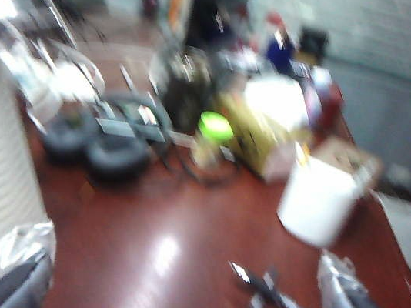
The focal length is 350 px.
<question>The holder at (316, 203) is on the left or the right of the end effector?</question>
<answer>right</answer>
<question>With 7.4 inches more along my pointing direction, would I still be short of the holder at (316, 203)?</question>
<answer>yes</answer>
